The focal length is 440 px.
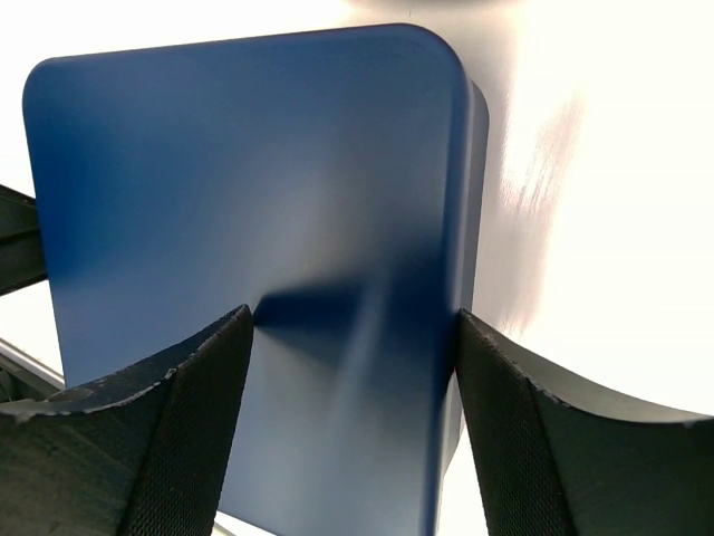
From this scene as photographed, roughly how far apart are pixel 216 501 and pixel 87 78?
6.19 inches

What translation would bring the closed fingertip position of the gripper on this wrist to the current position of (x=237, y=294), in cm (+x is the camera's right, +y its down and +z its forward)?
(-4.1, -0.8, 0.8)

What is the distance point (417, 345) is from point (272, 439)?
0.072 m

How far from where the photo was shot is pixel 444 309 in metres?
0.130

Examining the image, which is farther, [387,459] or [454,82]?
[387,459]

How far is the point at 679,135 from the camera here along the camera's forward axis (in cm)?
14.6

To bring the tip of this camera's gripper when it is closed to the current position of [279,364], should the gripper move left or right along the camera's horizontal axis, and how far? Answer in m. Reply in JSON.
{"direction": "left", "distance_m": 0.026}

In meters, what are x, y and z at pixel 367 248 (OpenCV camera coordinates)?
(0.003, -0.006, 0.134)

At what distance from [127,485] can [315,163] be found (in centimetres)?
9.6

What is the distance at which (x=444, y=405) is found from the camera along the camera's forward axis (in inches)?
5.44

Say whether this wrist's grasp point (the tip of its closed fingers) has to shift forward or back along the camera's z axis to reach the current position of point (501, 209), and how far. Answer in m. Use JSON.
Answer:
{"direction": "forward", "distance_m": 0.026}

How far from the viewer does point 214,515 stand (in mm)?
114

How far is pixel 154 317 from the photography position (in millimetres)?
176

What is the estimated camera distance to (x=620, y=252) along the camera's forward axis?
16.0 cm

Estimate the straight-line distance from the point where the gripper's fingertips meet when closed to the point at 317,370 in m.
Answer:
0.021

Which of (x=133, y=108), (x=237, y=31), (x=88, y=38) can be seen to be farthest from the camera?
(x=88, y=38)

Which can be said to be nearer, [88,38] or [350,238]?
[350,238]

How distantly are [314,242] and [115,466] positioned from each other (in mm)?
87

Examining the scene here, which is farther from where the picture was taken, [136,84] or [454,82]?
[136,84]

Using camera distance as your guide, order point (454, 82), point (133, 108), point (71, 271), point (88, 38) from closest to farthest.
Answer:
point (454, 82), point (133, 108), point (71, 271), point (88, 38)

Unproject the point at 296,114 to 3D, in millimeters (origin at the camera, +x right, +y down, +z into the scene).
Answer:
(-19, -47, 134)

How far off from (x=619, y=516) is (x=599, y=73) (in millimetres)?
146

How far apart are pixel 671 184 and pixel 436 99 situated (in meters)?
0.094

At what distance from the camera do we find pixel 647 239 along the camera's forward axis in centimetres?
15.6

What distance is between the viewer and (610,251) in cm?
16.2

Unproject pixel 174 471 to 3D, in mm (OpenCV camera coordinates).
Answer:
(-38, 42, 89)

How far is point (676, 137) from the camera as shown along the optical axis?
146 millimetres
